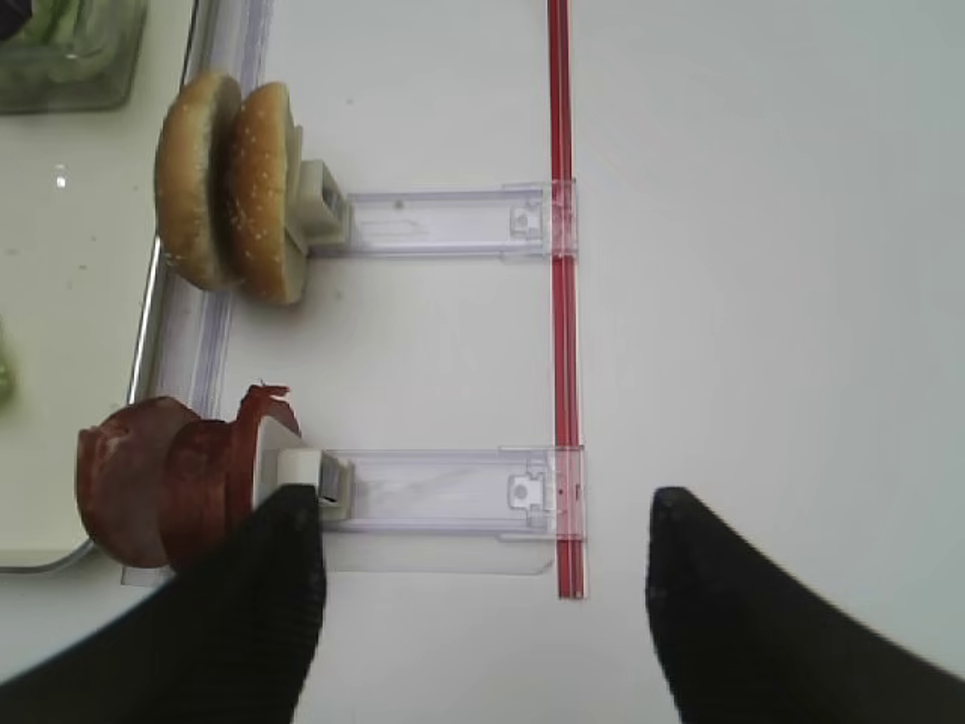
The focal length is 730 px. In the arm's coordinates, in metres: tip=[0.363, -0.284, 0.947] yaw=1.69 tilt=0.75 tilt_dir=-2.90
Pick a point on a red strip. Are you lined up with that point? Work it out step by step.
Red strip: pixel (564, 264)
Where the gripper would land, going straight down: (532, 588)
Error right in the image ≈ 0.017 m
Error up in the image ≈ 0.145 m
Image right, in the arm's axes = (cos(yaw), sin(yaw)) = (cos(1.69), sin(1.69)) = (-0.119, 0.993)
Image up, in the arm's axes = (-sin(yaw), cos(yaw)) = (-0.993, -0.119)
Move = error right × image right + error up × image up = 0.017 × (-0.119, 0.993) + 0.145 × (-0.993, -0.119) = (-0.146, 0.000) m
Target = tip + move = (0.363, -0.284) + (-0.146, 0.000) = (0.217, -0.284) m
Distance to move = √((-0.146)² + 0.000²) = 0.146 m
Lined up (within 0.02 m)? 0.146 ≥ 0.02, so no
